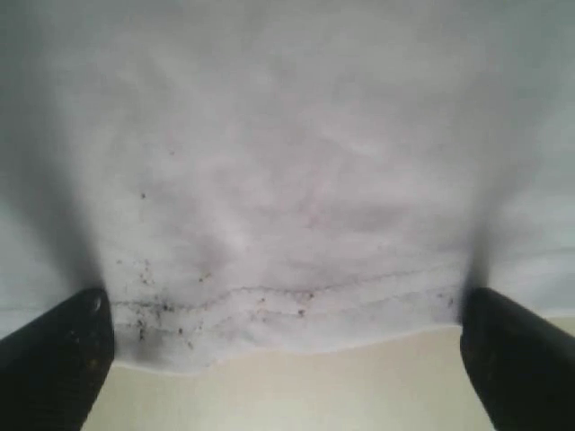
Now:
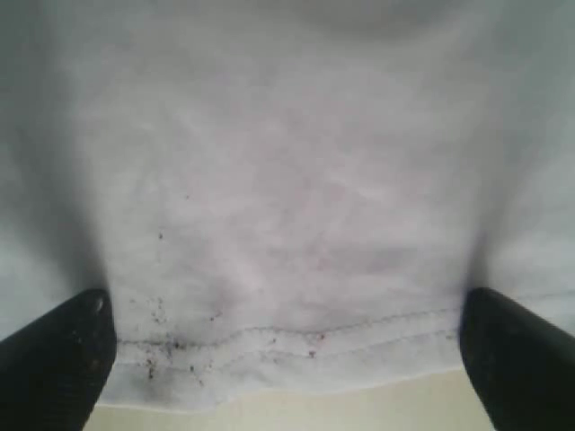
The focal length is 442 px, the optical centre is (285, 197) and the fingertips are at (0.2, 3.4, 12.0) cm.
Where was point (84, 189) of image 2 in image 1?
[62, 145]
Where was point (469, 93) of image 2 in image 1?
[468, 38]
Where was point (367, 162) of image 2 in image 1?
[360, 116]
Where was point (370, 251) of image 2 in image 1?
[362, 208]
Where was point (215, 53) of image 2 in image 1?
out of view
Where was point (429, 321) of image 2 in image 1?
[422, 280]
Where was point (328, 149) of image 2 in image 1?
[319, 102]
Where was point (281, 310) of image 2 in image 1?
[270, 269]
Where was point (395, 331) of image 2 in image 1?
[387, 290]
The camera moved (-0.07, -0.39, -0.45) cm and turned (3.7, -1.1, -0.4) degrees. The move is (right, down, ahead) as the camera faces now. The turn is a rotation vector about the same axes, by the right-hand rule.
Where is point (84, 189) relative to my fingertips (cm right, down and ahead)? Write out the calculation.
In image 1: (62, 145)
Lens distortion: small
Without the rotation = (62, 145) rotated by (-3.7, 1.1, 0.4) degrees = (74, 173)
Parallax in y = 173 - 189 = -16 px
Pixels from centre = 173 - 197 = -24 px
Depth = (focal length × move down - pixels from centre × move ahead) / parallax = (442 × (-0.39) - (-24) × (-0.45)) / (-16) = (-172.38 - 10.8) / (-16) = -183.18 / (-16) = 11.4 cm
Right of the camera = (x - centre x) × depth / focal length = (84 - 285) × 11.4 / 442 = -5.2 cm
Down from the camera = (y - centre y) × depth / focal length = (189 - 197) × 11.4 / 442 = -0.2 cm
Offset = (right, down, depth) - fingertips = (-5.2, -0.2, 11.4) - (0.2, 3.4, 12.0) = (-5.4, -3.6, -0.6) cm
Between the fingers? no
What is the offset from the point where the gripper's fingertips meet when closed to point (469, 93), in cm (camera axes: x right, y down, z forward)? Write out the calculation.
In image 1: (468, 38)
Lens distortion: small
Without the rotation = (468, 38) rotated by (-3.7, 1.1, 0.4) degrees = (475, 70)
Parallax in y = 70 - 93 = -23 px
Pixels from centre = 70 - 197 = -127 px
Depth = (focal length × move down - pixels from centre × move ahead) / parallax = (442 × (-0.39) - (-127) × (-0.45)) / (-23) = (-172.38 - 57.15) / (-23) = -229.53 / (-23) = 10.0 cm
Right of the camera = (x - centre x) × depth / focal length = (469 - 285) × 10.0 / 442 = 4.2 cm
Down from the camera = (y - centre y) × depth / focal length = (93 - 197) × 10.0 / 442 = -2.4 cm
Offset = (right, down, depth) - fingertips = (4.2, -2.4, 10.0) - (0.2, 3.4, 12.0) = (4.0, -5.8, -2.0) cm
Between the fingers? no
